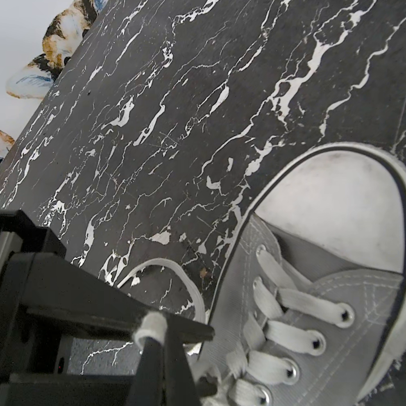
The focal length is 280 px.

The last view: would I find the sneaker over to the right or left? right
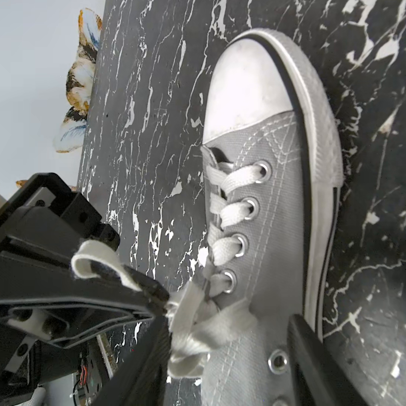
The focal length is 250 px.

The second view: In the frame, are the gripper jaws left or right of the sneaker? left
